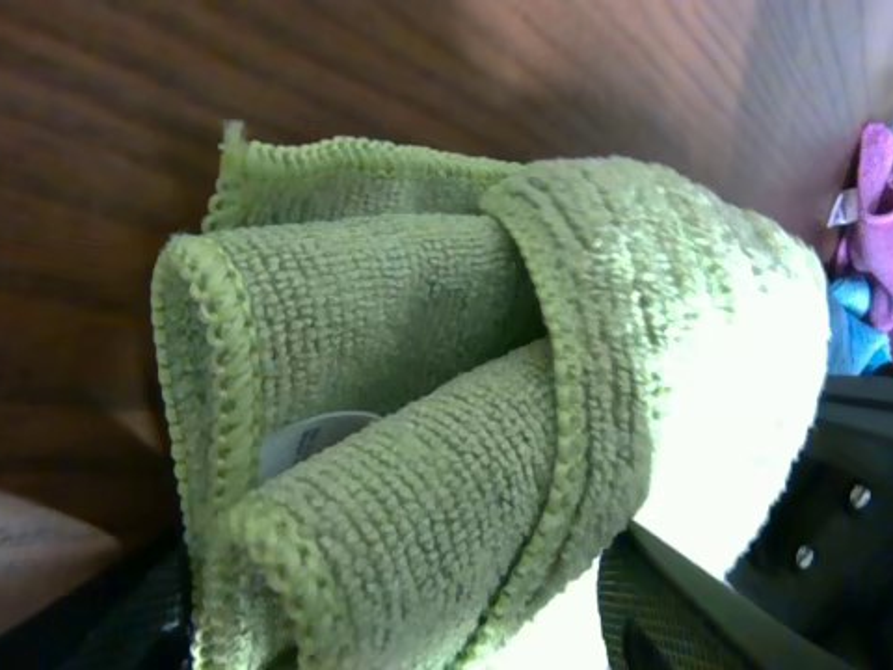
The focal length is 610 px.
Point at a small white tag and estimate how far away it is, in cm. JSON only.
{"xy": [307, 436], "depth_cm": 7.5}
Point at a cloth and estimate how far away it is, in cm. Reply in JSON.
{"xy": [505, 304], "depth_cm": 8.8}
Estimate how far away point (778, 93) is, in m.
0.221
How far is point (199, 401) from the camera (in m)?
0.075
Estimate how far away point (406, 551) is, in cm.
6.6
